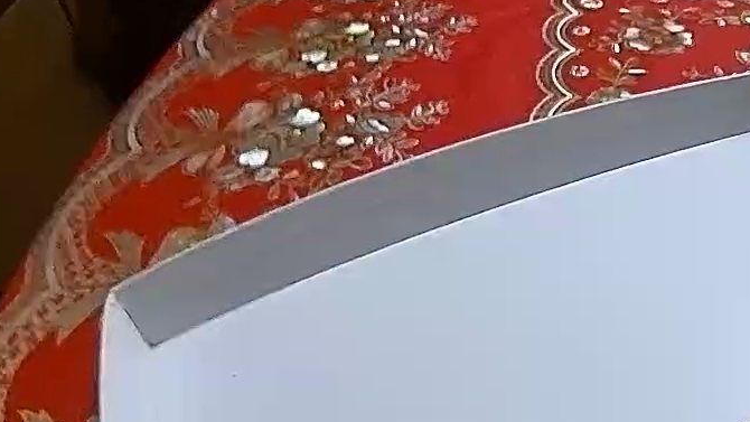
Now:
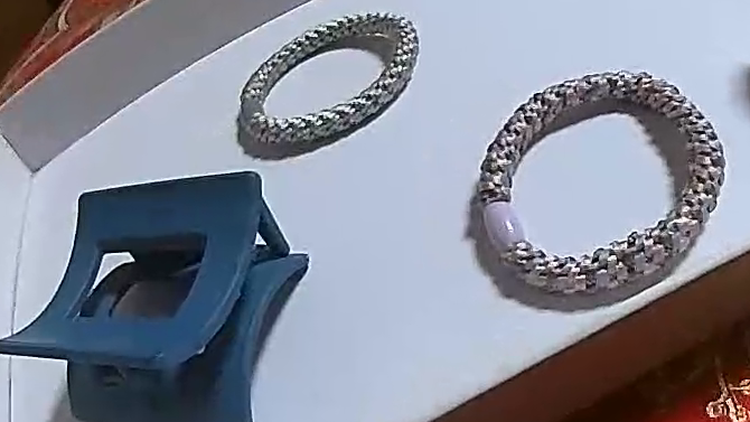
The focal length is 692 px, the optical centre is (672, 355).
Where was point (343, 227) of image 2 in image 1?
out of view
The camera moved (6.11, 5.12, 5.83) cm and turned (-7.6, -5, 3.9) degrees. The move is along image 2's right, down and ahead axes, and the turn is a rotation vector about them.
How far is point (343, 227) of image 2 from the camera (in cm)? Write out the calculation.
In image 1: out of view, so can't triangulate
Estimated depth ~ 15.1 cm
